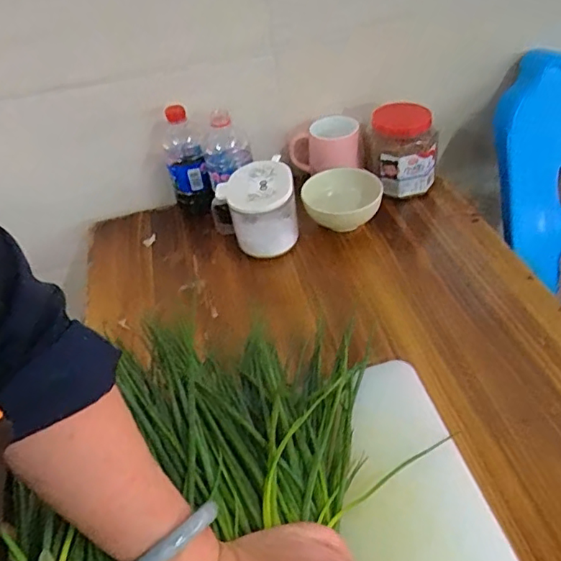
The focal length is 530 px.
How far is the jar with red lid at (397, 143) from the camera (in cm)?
83.8
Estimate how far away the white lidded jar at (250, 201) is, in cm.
76.6
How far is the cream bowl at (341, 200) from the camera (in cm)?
79.7
